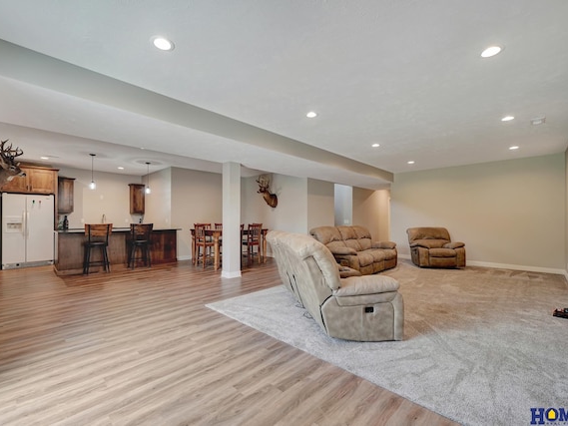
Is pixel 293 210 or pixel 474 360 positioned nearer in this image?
pixel 474 360

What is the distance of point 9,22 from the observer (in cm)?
193

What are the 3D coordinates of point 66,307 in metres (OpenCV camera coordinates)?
(-3.03, 1.32, 3.68)

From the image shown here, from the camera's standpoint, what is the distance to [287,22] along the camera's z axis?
1.98 meters

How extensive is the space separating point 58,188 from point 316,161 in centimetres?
749

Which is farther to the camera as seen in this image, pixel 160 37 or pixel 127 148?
pixel 127 148

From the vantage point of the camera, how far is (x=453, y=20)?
2.01 m

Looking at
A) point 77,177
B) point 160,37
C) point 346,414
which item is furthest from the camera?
point 77,177

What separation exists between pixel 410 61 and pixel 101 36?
8.61 feet

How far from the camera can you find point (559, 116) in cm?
392

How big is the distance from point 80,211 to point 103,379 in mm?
7924

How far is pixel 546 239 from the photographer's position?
6.31 meters

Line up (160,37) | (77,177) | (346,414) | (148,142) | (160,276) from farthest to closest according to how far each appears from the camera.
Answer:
(77,177) > (160,276) > (148,142) > (160,37) > (346,414)

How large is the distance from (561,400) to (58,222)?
10.4 m

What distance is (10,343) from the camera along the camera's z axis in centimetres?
262

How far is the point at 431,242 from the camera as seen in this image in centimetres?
702

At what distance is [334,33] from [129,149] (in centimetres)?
527

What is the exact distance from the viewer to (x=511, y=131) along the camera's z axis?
458cm

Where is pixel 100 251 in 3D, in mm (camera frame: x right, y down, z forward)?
(-4448, 945, 6425)

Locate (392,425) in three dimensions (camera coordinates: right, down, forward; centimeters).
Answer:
(66, 130, 168)

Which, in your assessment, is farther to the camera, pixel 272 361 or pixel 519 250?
pixel 519 250

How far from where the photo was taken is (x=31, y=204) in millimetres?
6607

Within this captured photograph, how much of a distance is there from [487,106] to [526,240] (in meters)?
4.72
